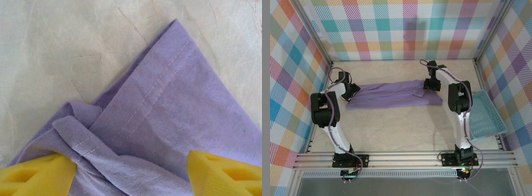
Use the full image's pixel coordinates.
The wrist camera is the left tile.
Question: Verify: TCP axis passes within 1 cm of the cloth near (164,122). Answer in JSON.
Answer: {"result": false}

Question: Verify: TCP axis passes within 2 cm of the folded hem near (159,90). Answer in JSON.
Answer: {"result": false}

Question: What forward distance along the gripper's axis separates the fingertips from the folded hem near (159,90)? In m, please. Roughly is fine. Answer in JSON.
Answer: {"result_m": 0.03}

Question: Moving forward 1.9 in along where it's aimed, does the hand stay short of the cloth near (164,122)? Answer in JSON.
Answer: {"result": false}

